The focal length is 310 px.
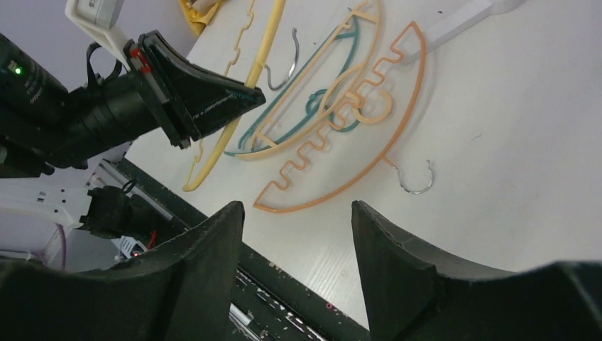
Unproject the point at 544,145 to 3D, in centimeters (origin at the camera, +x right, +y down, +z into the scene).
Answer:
(31.6, -3.4, 39.3)

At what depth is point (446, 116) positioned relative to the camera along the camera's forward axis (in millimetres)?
462

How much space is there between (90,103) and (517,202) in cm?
48.1

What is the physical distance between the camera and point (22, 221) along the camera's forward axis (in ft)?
2.406

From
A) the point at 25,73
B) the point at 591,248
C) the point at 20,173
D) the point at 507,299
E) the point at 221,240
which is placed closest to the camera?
the point at 507,299

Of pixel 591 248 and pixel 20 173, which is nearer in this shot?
pixel 20 173

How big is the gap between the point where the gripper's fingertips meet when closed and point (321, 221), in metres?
0.351

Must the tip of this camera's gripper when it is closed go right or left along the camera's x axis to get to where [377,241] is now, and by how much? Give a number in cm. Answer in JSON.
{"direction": "right", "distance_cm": 2.7}

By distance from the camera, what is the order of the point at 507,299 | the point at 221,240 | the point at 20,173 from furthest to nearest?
the point at 20,173
the point at 221,240
the point at 507,299

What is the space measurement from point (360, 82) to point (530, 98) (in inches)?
9.68

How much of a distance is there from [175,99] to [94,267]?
0.625 m

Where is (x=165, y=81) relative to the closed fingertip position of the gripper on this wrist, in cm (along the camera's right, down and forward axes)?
(-11.1, -9.3, 10.7)

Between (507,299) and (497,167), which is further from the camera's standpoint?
(497,167)

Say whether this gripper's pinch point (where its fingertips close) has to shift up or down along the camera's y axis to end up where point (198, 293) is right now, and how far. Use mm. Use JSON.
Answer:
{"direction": "down", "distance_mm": 17}

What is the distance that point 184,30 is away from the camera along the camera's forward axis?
2.888 feet

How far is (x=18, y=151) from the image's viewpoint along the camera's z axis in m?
0.268

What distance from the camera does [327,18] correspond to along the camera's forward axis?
64.6 cm

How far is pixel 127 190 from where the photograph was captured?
73.5 centimetres

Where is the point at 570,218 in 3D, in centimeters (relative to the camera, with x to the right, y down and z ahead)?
(31.7, 5.5, 35.6)

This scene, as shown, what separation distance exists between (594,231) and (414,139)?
0.232 meters

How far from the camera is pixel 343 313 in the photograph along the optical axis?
43.5 cm

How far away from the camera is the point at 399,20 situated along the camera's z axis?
22.18 inches

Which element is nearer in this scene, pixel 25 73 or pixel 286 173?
pixel 25 73

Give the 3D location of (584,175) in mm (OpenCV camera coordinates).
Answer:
(341, 5, 364)

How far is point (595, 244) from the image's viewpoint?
1.112 feet

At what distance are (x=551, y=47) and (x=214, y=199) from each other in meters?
0.600

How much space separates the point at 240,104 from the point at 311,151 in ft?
0.822
